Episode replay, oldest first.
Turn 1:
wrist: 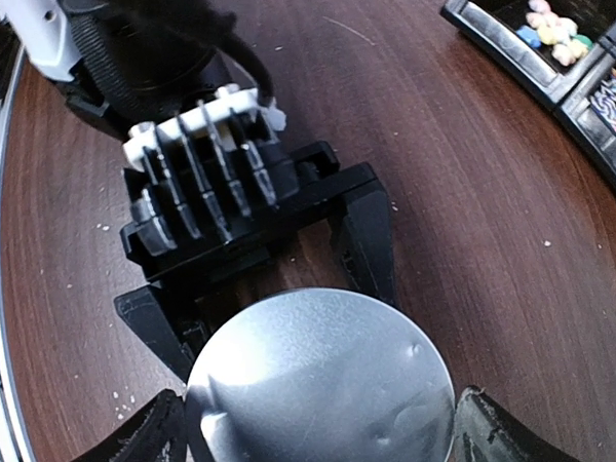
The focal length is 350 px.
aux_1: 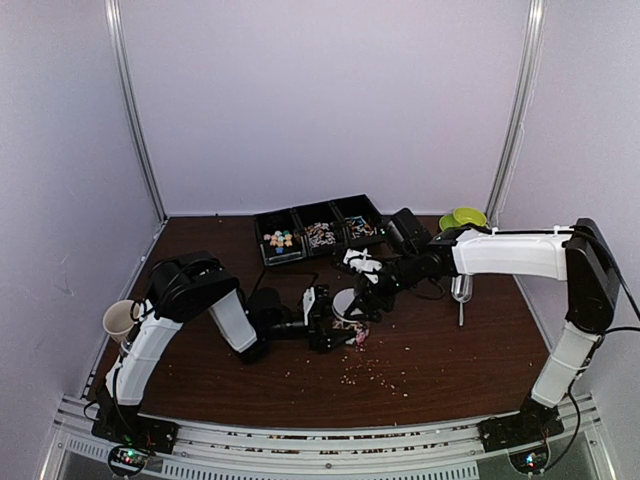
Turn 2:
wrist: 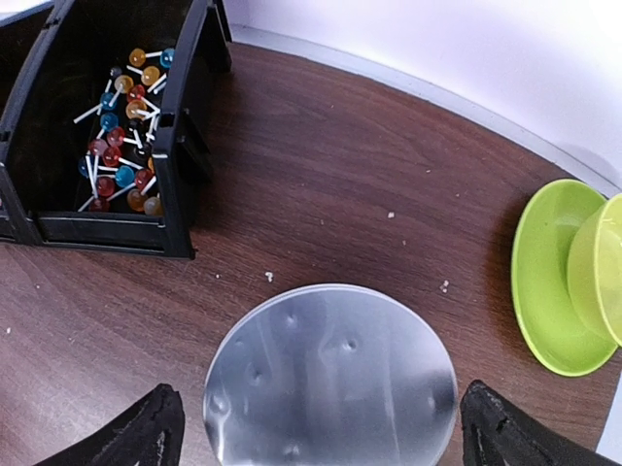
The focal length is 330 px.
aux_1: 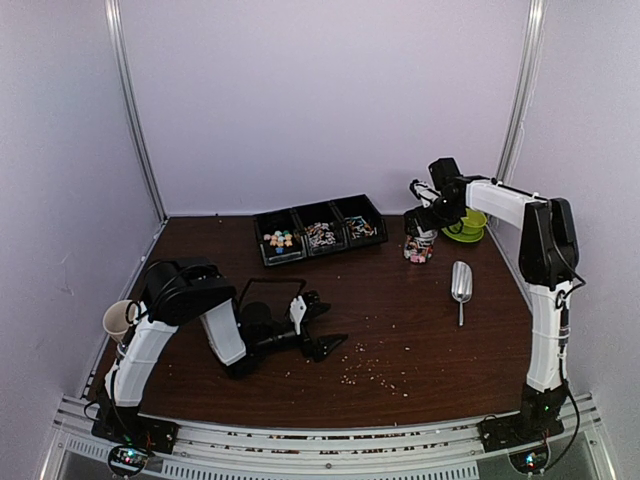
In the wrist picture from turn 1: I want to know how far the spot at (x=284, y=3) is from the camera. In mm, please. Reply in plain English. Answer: That's 273 millimeters.
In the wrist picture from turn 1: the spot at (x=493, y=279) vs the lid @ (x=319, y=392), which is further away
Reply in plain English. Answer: The spot at (x=493, y=279) is the farther one.
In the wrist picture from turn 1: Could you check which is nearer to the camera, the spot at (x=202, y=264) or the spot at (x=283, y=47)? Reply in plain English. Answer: Should be the spot at (x=202, y=264).
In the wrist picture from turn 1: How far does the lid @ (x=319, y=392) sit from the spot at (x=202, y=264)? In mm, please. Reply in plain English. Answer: That's roughly 88 millimeters.
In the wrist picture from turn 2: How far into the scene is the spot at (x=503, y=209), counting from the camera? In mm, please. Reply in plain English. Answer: I'd estimate 217 millimeters.
